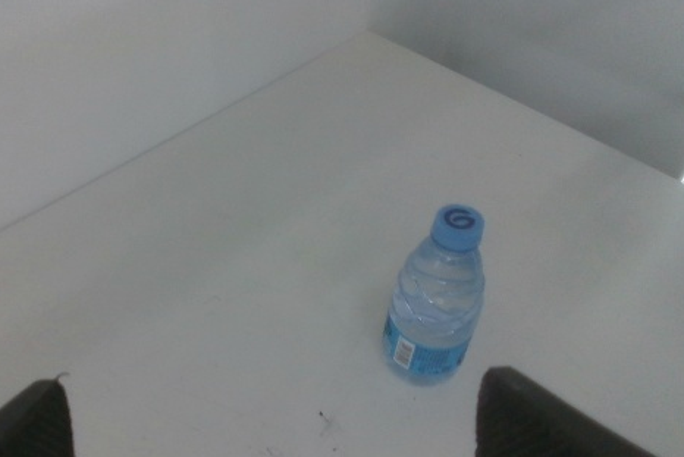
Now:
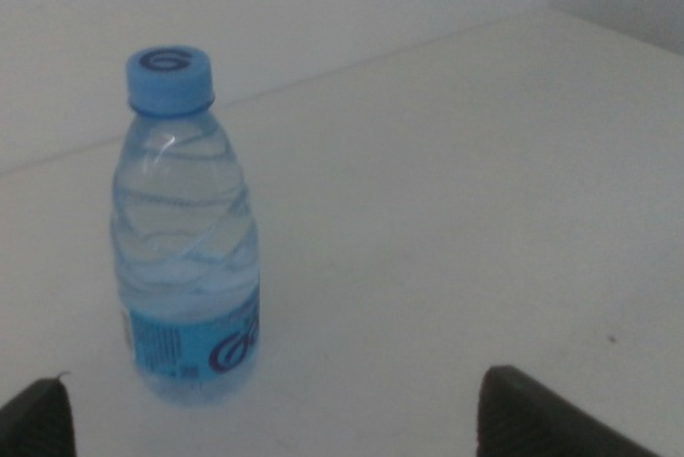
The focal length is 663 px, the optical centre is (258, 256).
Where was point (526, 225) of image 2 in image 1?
[348, 250]
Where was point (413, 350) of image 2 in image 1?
[276, 358]
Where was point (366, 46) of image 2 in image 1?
[231, 94]
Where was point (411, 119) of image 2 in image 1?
[269, 162]
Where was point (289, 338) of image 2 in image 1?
[198, 362]
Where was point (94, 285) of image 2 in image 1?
[61, 342]
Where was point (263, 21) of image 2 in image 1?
[147, 99]
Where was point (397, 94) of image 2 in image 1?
[258, 138]
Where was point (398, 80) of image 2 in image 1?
[258, 123]
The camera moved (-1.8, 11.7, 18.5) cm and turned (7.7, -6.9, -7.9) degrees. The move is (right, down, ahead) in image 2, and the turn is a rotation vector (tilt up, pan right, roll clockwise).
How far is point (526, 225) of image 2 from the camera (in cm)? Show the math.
Same point in image 1: (348, 250)
Lens distortion: small
With the camera's turn undone = (348, 250) rotated by (-7.7, 6.9, 7.9) degrees = (426, 359)
Disparity in y = 359 − 225 = 134 px
Pixels from centre = 359 − 256 = 103 px
Depth = (focal length × move down − pixels from centre × move ahead) ÷ disparity = (663 × 11.7 − 103 × 18.5) ÷ 134 = (7757.1 − 1905.5) ÷ 134 = 5851.6 ÷ 134 = 43.7 cm
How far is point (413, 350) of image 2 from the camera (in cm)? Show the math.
Same point in image 1: (276, 358)
Lens distortion: small
With the camera's turn undone = (276, 358) rotated by (-7.7, 6.9, 7.9) degrees = (337, 460)
Disparity in y = 460 − 350 = 110 px
Pixels from centre = 460 − 256 = 204 px
Depth = (focal length × move down − pixels from centre × move ahead) ÷ disparity = (663 × 11.7 − 204 × 18.5) ÷ 110 = (7757.1 − 3774) ÷ 110 = 3983.1 ÷ 110 = 36.2 cm
